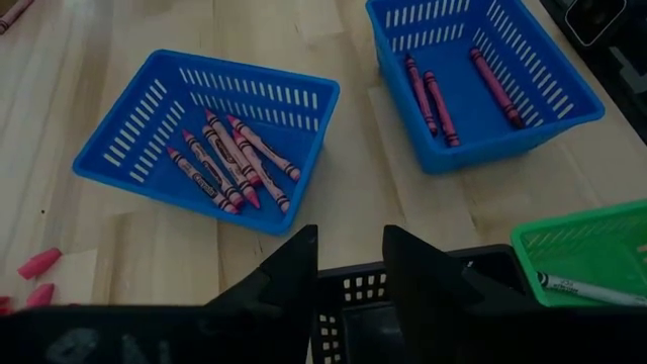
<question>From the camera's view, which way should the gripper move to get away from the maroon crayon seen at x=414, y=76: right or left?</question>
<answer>Left.</answer>
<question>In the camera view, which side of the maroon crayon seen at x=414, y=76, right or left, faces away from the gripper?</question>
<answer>Right.</answer>
